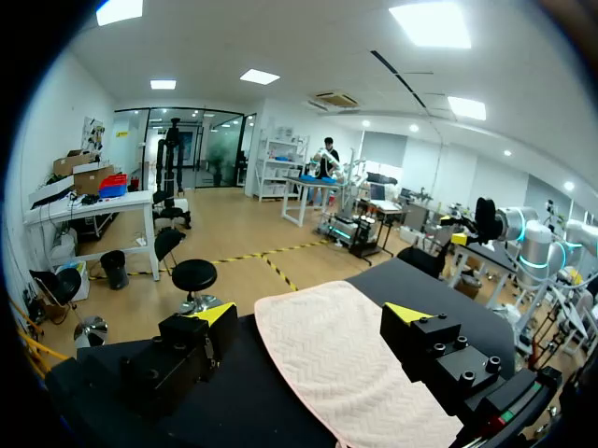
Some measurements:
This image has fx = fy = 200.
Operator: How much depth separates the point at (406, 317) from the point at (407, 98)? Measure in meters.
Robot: 2.17 m
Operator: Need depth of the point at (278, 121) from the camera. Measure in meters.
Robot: 3.38 m
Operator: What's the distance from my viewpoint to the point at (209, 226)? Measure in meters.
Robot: 2.39 m
